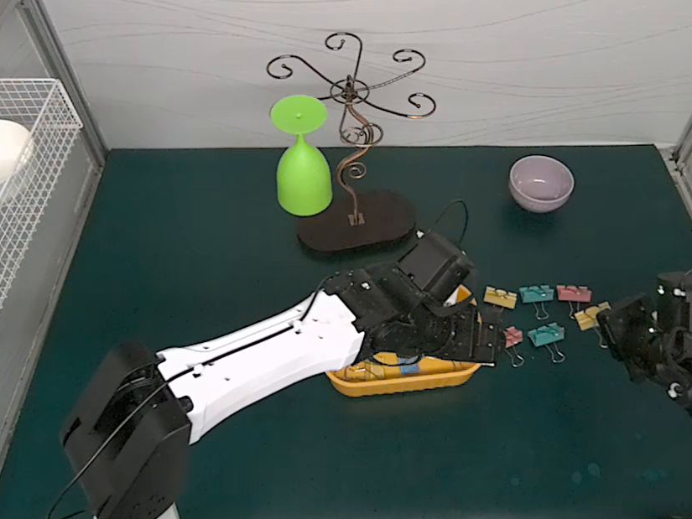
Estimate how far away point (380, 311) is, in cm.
58.5
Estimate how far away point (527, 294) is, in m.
1.022
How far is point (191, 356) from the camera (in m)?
0.485
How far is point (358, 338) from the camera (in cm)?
56.0
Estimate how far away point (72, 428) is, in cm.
48.1
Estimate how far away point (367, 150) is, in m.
0.973
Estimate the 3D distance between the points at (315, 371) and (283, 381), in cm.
4.2
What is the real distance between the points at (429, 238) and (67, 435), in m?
0.371
